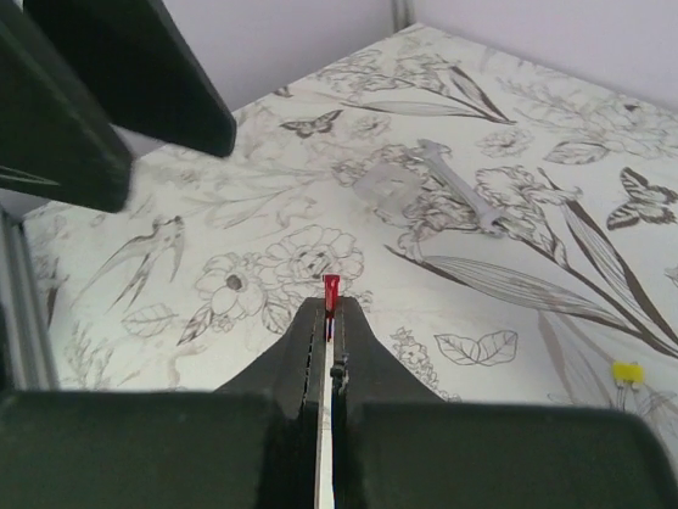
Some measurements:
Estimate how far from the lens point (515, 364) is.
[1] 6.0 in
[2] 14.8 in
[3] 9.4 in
2
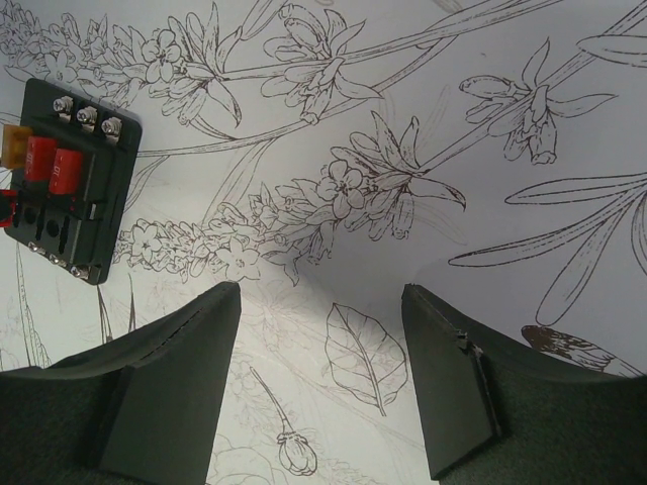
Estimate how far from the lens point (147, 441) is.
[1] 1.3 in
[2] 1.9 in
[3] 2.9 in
3
